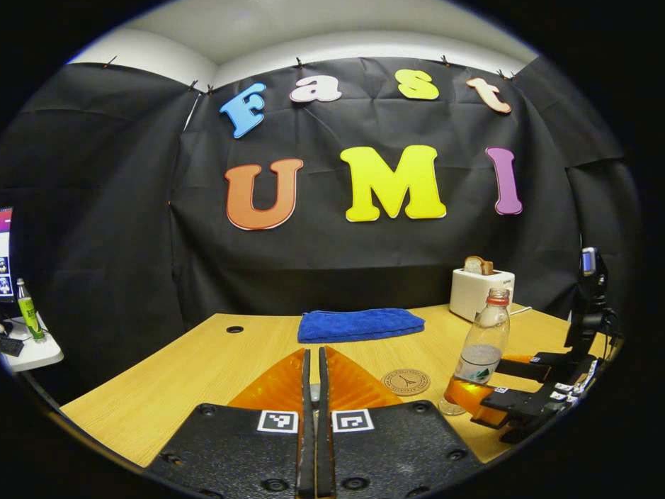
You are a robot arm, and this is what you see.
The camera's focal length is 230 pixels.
> Is the surface at (352, 295) out past 100 centimeters from the camera? (yes/no)
No
> In this picture, how far from the camera is the surface at (202, 300)?
72.9 centimeters
> What is the true 3D distance from the surface at (326, 259) to the surface at (404, 171)?
41.3 centimeters
> Give the depth of the surface at (326, 259) relative to the camera.
69.1 centimeters
> How far is the surface at (479, 157) from the surface at (141, 188)?
125.9 centimeters
> Distance of the surface at (396, 152) relative to the surface at (202, 300)?
93.2 centimeters
